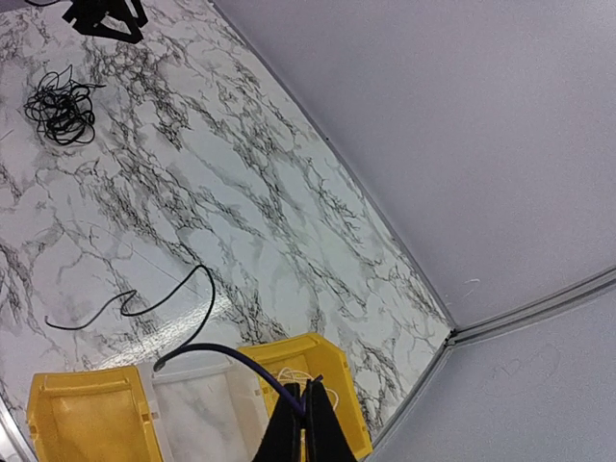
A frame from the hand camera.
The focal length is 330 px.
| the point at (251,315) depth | 44.2 cm |
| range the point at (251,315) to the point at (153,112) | 37.8 cm |
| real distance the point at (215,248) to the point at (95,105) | 32.5 cm |
